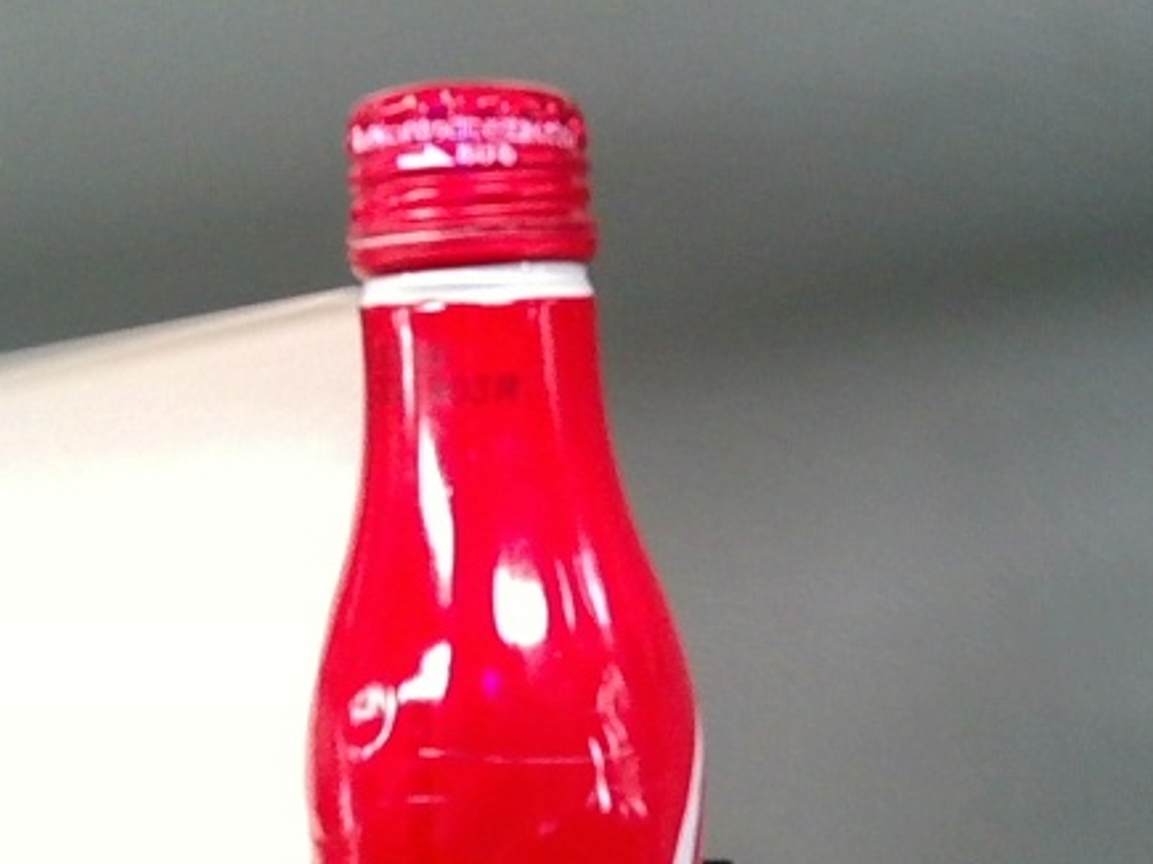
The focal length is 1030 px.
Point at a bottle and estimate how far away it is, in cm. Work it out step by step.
Location: (504, 751)
Endpoints: (327, 638), (677, 638)
Span in pixels = 677 - 327 = 350 px
True span ~ 3.7 cm
Depth = focal length * true span / span in pixels = 1030 * 3.7 / 350 = 10.9 cm
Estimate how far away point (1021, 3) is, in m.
0.377
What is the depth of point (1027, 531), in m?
0.383
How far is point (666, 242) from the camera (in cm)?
39.0
